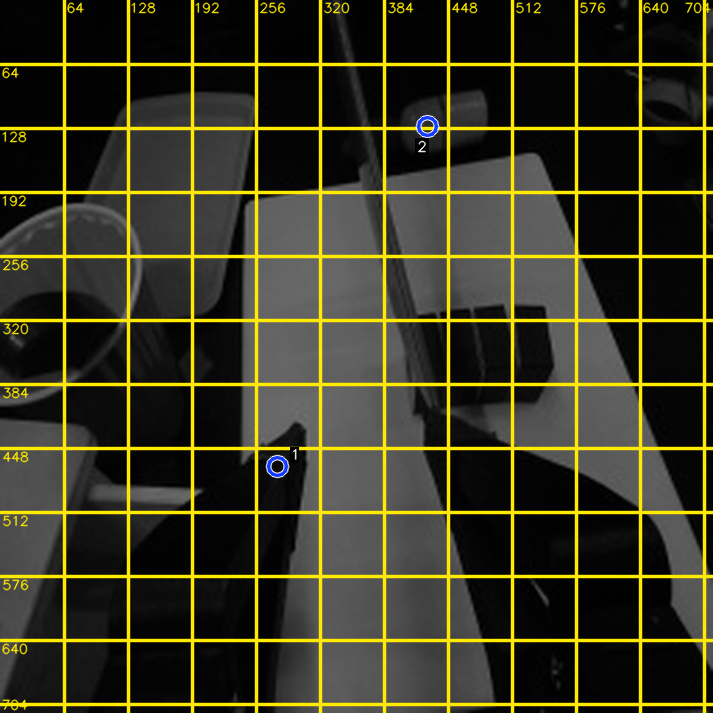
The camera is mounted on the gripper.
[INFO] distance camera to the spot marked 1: 4.2 inches.
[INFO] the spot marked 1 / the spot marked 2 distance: 14.1 inches.
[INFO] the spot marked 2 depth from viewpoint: 15.9 inches.
